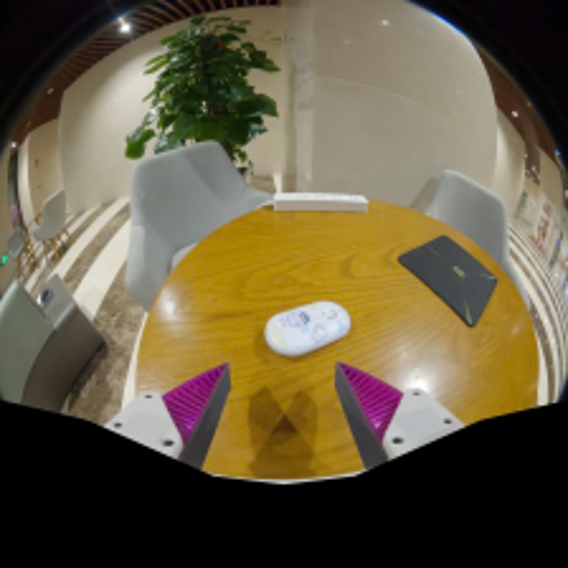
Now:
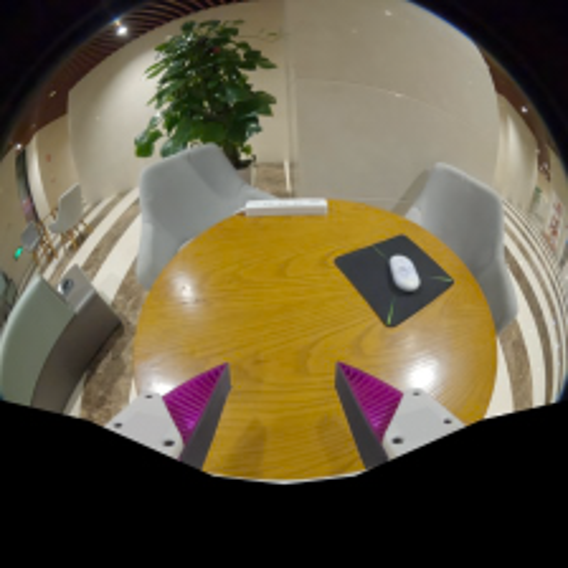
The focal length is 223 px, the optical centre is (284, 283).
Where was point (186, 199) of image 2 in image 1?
[182, 200]
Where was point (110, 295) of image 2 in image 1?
[92, 310]
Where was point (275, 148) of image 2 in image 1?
[265, 160]
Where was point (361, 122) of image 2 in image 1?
[376, 126]
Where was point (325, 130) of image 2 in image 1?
[341, 131]
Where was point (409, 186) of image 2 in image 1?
[418, 193]
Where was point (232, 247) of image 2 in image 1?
[266, 243]
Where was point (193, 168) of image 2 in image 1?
[192, 166]
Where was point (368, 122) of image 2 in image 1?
[383, 126]
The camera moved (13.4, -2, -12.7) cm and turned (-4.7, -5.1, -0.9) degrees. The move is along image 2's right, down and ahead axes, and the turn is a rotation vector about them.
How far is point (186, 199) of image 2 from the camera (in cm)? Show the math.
Match in image 1: (182, 200)
Lens distortion: too large to triangulate
Depth ≈ 102.3 cm
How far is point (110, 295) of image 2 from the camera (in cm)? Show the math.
Match in image 1: (92, 310)
Lens distortion: too large to triangulate
Depth ≈ 145.9 cm
